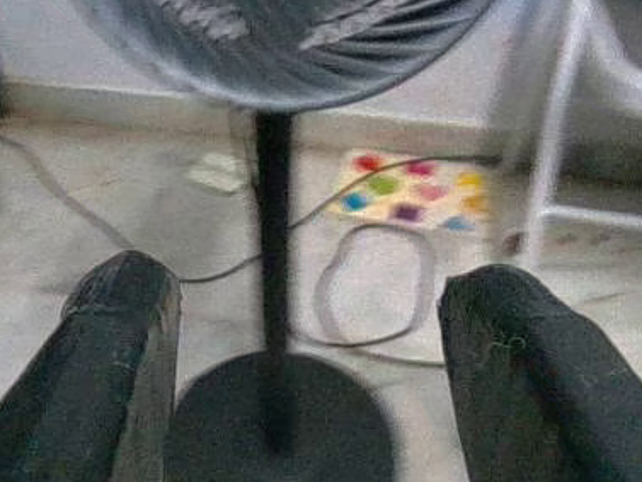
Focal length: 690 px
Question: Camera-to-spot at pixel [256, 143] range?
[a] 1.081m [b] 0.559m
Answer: b

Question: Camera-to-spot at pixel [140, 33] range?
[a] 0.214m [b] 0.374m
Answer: b

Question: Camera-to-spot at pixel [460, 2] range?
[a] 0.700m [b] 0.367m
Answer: b

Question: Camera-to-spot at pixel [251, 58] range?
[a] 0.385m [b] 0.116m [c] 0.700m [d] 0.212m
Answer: a

